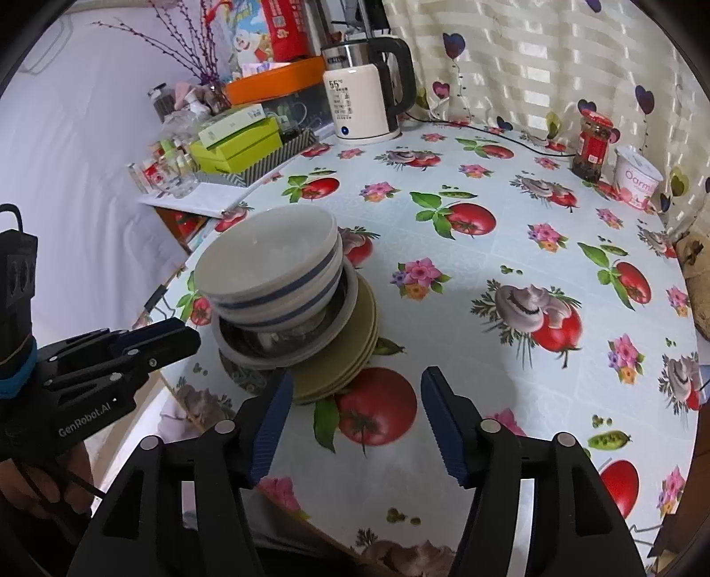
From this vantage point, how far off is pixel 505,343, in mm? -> 215 mm.
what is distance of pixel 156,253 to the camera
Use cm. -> 94 cm.
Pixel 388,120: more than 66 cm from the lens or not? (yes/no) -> No.
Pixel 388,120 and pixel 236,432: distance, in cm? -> 60 cm.
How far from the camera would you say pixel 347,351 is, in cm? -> 21 cm.
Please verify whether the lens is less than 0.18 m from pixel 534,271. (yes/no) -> No.
